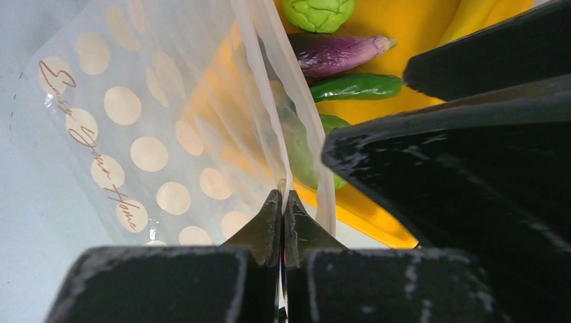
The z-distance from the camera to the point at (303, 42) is 26.3 centimetres.
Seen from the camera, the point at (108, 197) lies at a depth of 26.4 centimetres.
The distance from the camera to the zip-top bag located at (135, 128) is 26.3 centimetres.
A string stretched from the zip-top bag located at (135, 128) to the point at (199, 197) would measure 8.6 centimetres.
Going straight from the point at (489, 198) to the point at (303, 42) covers 23.5 centimetres.
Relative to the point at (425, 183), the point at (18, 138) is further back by 18.0 centimetres.
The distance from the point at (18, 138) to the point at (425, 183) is 32.1 centimetres.
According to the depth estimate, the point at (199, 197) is 27.7 centimetres from the camera.
